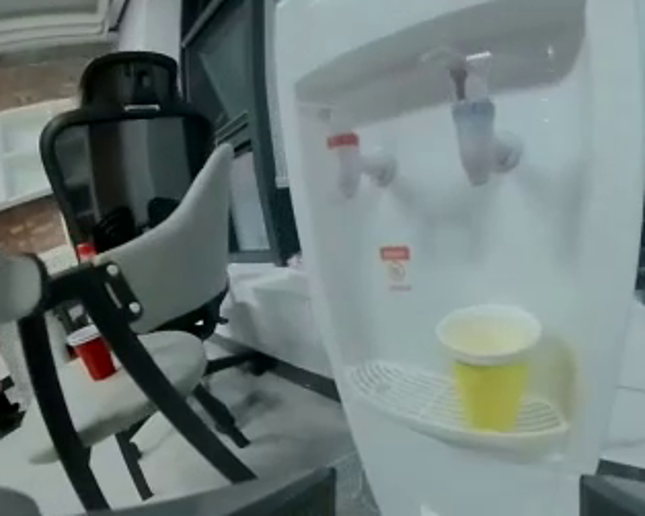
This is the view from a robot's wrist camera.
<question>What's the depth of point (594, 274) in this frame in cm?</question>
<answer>13.3</answer>
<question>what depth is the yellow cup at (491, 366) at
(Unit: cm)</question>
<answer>18.2</answer>
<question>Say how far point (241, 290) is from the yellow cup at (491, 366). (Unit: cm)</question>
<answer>123.6</answer>
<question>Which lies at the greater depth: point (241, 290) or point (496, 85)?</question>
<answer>point (241, 290)</answer>
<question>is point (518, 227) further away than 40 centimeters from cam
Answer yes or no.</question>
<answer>no</answer>
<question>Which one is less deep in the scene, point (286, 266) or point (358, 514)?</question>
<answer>point (358, 514)</answer>
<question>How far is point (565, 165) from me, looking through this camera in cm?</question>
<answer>15.4</answer>
